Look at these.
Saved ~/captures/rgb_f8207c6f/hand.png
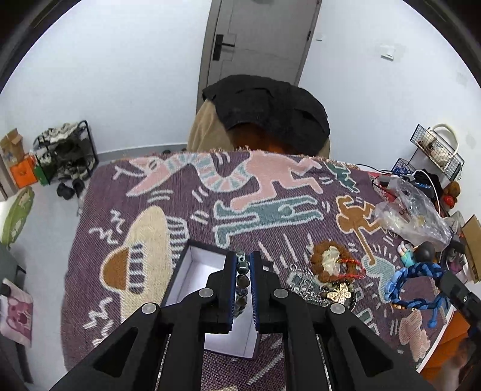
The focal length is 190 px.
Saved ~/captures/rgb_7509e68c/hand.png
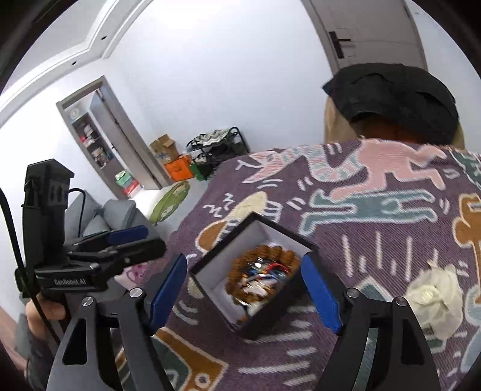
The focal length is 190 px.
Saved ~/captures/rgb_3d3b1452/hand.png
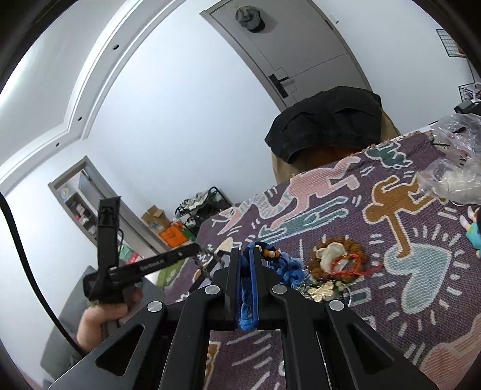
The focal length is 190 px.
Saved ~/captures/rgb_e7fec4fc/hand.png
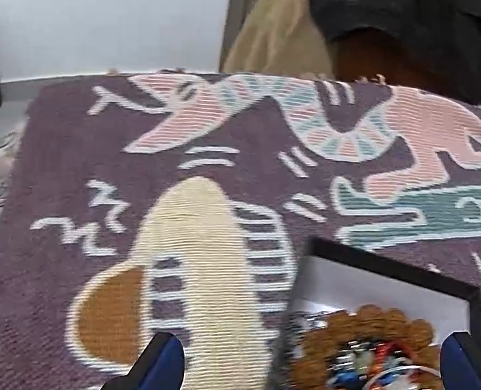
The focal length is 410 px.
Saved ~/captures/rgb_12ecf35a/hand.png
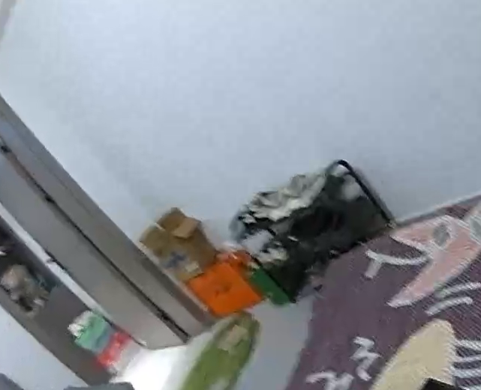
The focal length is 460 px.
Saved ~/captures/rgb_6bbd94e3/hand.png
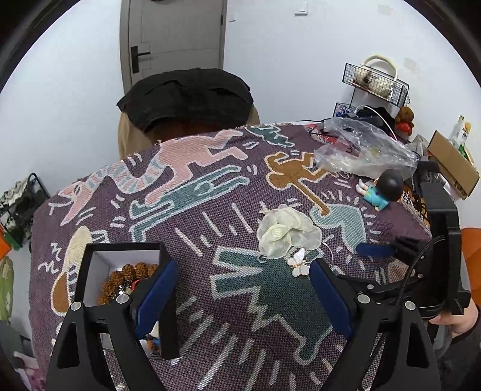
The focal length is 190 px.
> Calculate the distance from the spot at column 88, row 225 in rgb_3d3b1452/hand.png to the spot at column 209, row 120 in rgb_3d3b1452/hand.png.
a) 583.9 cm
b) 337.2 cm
b) 337.2 cm
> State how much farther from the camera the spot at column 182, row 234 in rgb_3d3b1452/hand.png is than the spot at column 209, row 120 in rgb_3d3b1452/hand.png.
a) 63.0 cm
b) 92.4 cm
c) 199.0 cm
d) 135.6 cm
b) 92.4 cm
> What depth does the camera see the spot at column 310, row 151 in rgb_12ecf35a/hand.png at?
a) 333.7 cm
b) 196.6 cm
b) 196.6 cm
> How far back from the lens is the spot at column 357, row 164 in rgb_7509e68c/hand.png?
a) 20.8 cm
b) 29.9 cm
b) 29.9 cm
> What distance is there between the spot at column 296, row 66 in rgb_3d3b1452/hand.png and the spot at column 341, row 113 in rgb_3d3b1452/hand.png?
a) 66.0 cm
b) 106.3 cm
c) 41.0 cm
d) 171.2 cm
b) 106.3 cm
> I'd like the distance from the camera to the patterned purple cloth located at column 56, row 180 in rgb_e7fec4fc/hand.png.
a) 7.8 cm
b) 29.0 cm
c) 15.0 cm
b) 29.0 cm
